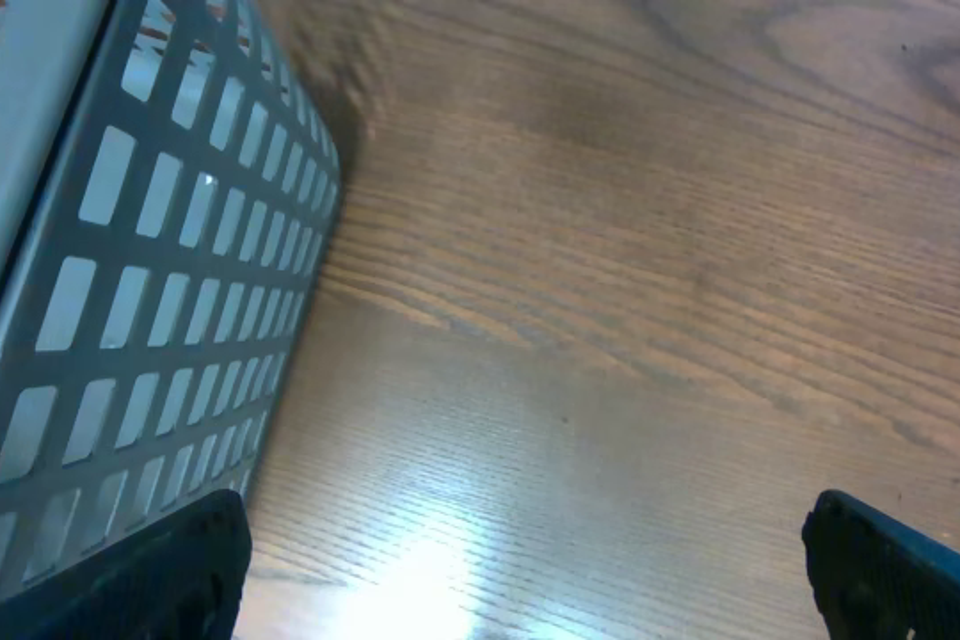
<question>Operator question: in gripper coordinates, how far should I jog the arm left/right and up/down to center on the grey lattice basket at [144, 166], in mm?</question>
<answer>Left: 112 mm; up: 38 mm.</answer>
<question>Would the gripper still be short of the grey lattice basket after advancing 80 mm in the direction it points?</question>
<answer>Yes.</answer>
